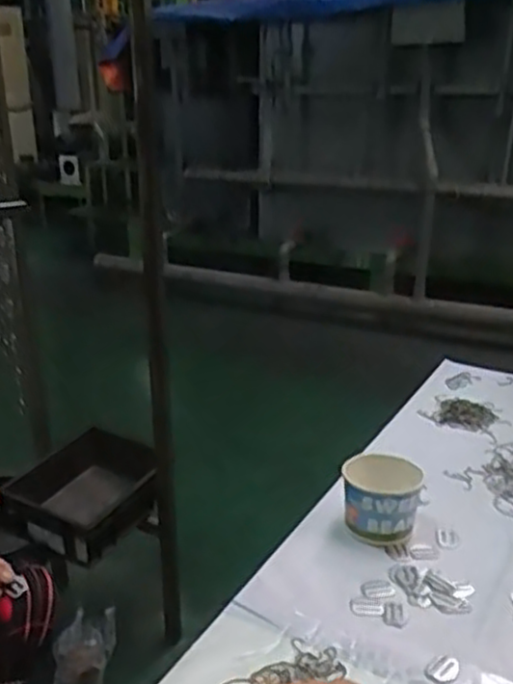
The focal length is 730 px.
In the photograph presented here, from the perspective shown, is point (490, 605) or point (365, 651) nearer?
point (365, 651)

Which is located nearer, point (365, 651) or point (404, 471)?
point (365, 651)

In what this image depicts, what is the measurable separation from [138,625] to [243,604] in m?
1.239

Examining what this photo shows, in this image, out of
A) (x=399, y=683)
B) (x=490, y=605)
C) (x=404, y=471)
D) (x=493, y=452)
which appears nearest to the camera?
(x=399, y=683)

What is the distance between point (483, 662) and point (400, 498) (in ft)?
0.654

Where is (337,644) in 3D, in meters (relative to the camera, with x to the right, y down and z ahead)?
(0.080, 0.296, 0.698)

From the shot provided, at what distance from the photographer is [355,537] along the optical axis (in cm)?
85.4

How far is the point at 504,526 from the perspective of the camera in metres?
0.904

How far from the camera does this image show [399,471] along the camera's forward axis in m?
0.861

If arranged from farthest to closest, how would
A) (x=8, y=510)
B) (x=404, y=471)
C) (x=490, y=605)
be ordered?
(x=8, y=510) → (x=404, y=471) → (x=490, y=605)

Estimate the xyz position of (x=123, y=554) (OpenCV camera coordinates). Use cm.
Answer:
(-34.0, 54.7, 182.1)

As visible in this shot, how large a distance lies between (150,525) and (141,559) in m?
0.127

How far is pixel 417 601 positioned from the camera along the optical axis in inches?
30.03

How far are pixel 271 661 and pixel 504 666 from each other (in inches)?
8.59

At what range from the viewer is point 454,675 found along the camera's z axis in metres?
0.663

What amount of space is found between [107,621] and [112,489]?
330 millimetres

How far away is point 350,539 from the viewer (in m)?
0.852

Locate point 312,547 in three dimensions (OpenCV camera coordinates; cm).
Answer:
(6.6, 24.0, 83.6)

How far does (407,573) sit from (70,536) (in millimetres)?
938

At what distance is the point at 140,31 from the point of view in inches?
62.16

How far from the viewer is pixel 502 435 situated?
3.692 feet

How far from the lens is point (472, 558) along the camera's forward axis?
2.741ft

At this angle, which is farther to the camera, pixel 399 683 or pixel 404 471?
pixel 404 471
